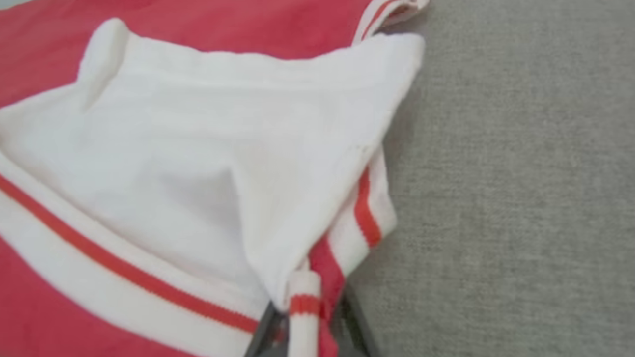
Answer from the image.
Measured from the camera, the closer of the surface at x=547, y=71 and the surface at x=302, y=125 is the surface at x=302, y=125.
Between the surface at x=409, y=30 and the surface at x=135, y=199, the one that comes first in depth is the surface at x=135, y=199.
The camera is separated from the surface at x=612, y=71 by 155 mm.
The camera is separated from the surface at x=599, y=120 by 138 mm.
The picture puts the surface at x=507, y=196 at a depth of 122 mm.
Measured in 3D, the distance from the surface at x=612, y=71 to the surface at x=547, y=71 is 21 mm.
The vector from the surface at x=135, y=199 to the surface at x=599, y=120 has a length of 140 mm.
